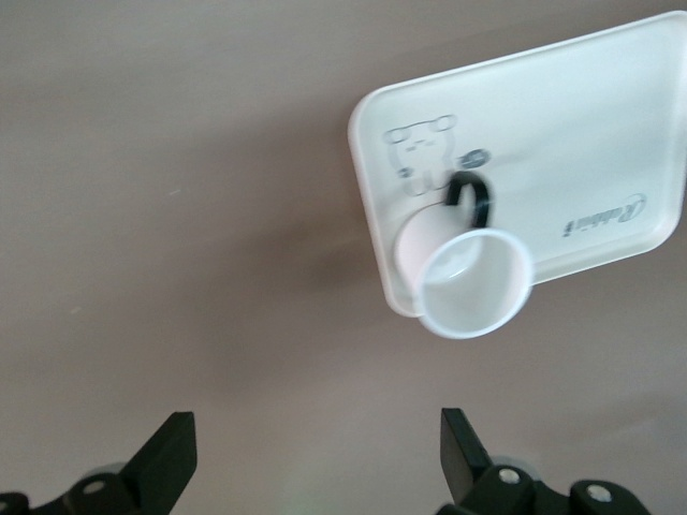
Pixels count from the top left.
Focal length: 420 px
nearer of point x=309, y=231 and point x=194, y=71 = point x=194, y=71
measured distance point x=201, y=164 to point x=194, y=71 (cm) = 7.0
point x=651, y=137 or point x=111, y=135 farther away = point x=651, y=137
